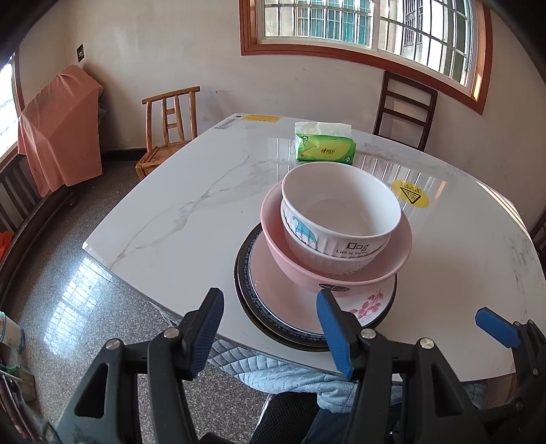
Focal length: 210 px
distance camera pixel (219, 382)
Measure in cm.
~62.1 centimeters.
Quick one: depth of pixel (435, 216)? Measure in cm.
~33.6 centimeters.
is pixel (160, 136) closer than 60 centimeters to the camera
No.
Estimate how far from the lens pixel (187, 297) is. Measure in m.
~0.242 meters.
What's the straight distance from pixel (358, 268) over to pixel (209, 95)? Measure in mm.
~1443 millimeters.
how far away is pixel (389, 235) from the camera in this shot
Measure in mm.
~147 millimeters.
